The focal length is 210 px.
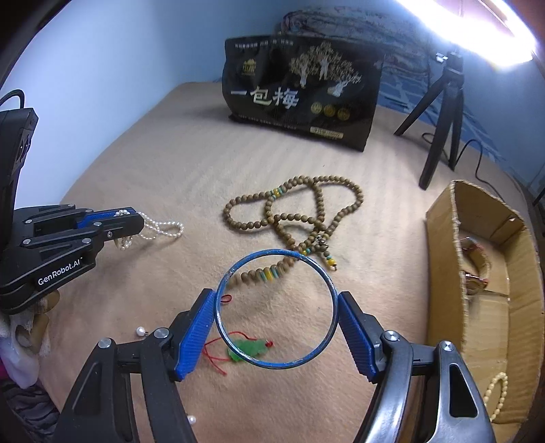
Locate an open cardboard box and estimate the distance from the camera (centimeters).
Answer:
(442, 238), 14.3 centimeters

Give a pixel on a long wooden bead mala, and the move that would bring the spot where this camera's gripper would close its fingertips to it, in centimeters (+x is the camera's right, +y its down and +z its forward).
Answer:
[299, 217], offset (2.2, -5.4, 6.6)

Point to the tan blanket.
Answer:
[177,164]

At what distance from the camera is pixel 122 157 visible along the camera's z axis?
0.977 ft

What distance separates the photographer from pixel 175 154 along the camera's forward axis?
0.281 metres

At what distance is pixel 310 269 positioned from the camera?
179 mm

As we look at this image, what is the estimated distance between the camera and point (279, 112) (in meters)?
0.272

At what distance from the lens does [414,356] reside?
0.190ft

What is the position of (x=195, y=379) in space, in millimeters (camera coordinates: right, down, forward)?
(-65, 117, 133)

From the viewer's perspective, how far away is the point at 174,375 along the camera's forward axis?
2.16 inches

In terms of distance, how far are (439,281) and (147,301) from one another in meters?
0.268

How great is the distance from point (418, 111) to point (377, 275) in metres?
0.278

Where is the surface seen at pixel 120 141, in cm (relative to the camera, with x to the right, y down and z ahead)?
(-34.4, -21.1, 33.7)

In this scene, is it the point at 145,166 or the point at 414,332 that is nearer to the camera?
the point at 414,332

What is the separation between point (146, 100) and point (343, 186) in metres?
0.524

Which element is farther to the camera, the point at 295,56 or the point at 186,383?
the point at 295,56

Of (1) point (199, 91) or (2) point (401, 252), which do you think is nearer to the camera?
(2) point (401, 252)

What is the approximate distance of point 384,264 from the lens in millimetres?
176

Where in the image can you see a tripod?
(446, 118)

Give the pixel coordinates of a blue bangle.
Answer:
(276, 308)

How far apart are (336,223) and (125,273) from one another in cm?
23.0

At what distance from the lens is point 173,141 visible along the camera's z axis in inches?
11.89
